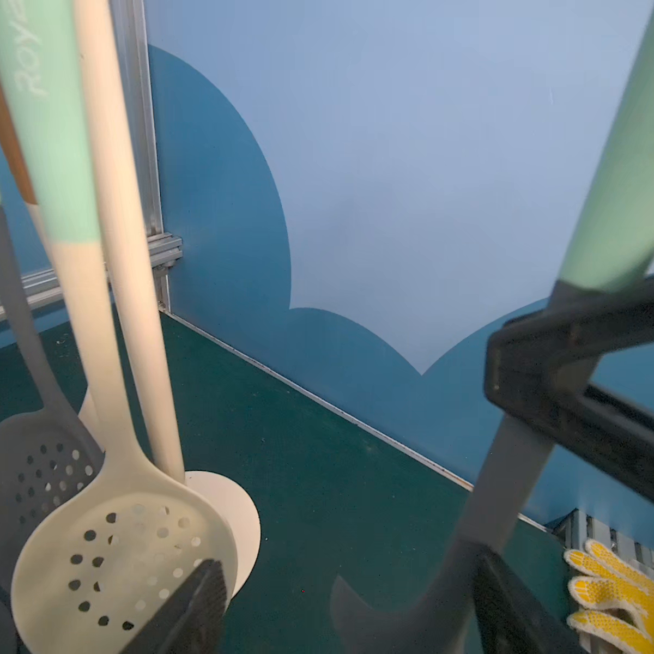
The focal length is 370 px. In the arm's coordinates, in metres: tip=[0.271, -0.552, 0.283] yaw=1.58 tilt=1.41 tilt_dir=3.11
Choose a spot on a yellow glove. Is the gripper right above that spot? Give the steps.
Yellow glove: at (627, 601)
Where the gripper would land: below the picture
Gap right in the picture ≈ 0.355 m
Gap up in the picture ≈ 0.117 m
Picture right, in the arm's axes = (cos(yaw), sin(yaw)) = (cos(1.58), sin(1.58)) = (-0.009, 1.000)
Picture up, in the arm's axes = (-sin(yaw), cos(yaw)) = (-1.000, -0.009)
Move = gap right × picture right + gap up × picture up = 0.355 × (-0.009, 1.000) + 0.117 × (-1.000, -0.009) = (-0.120, 0.354) m
Goal = tip + move = (0.271, -0.552) + (-0.120, 0.354) = (0.151, -0.198) m
Distance to move = √((-0.120)² + 0.354²) = 0.374 m
Lined up (within 0.02 m)? 0.374 ≥ 0.02, so no
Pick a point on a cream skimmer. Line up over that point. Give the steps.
Cream skimmer: at (123, 544)
Where the gripper would land: below the picture
Gap right in the picture ≈ -0.095 m
Gap up in the picture ≈ 0.054 m
Picture right, in the arm's axes = (cos(yaw), sin(yaw)) = (cos(1.58), sin(1.58)) = (-0.009, 1.000)
Picture up, in the arm's axes = (-sin(yaw), cos(yaw)) = (-1.000, -0.009)
Move = gap right × picture right + gap up × picture up = -0.095 × (-0.009, 1.000) + 0.054 × (-1.000, -0.009) = (-0.053, -0.095) m
Goal = tip + move = (0.271, -0.552) + (-0.053, -0.095) = (0.218, -0.647) m
Distance to move = √((-0.053)² + (-0.095)²) = 0.109 m
Lined up before the move (within 0.02 m)? 0.109 ≥ 0.02, so no
